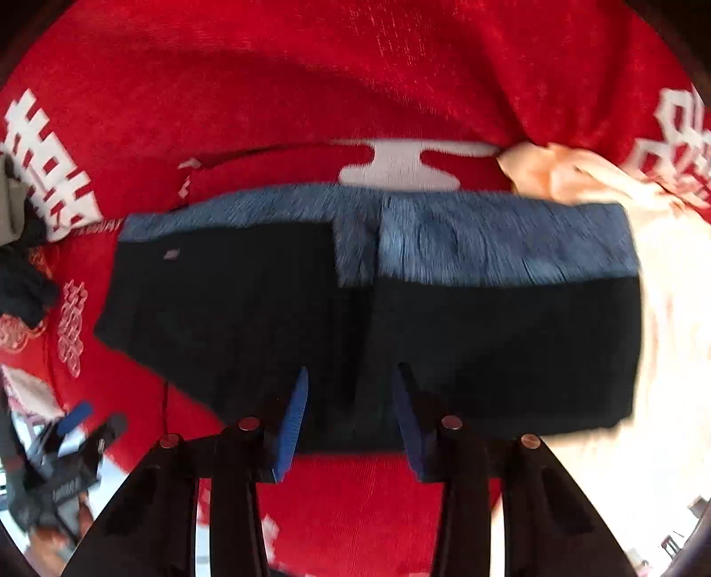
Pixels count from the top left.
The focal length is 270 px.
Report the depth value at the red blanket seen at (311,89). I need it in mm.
Close to 150 millimeters.
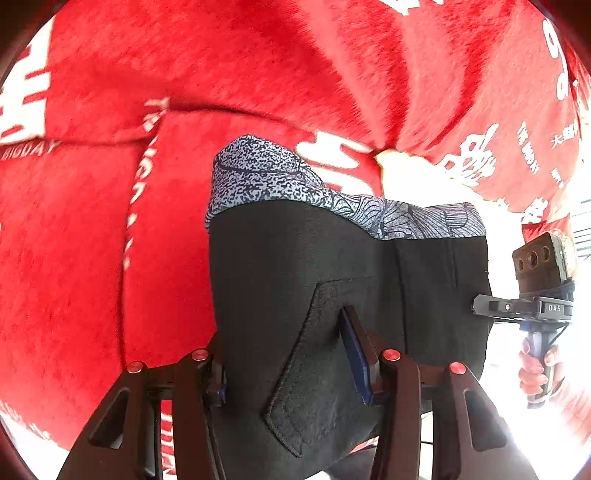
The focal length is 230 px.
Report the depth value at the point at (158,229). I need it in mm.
Close to 216 millimeters.
